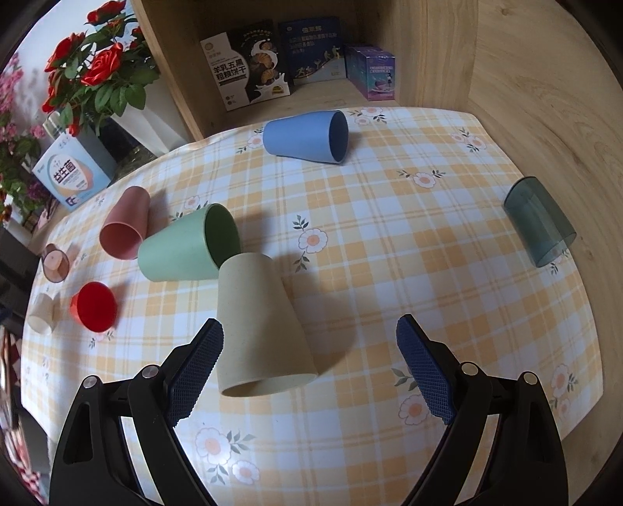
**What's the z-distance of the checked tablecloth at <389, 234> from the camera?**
239 mm.

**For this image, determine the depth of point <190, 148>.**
380 mm.

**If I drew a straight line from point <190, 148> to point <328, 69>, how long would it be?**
434 mm.

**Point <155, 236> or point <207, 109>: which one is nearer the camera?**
Point <155, 236>.

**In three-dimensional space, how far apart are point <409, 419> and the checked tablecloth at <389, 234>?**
179 mm.

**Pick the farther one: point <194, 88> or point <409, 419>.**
Point <194, 88>.

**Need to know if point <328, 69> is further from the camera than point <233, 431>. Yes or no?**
Yes.

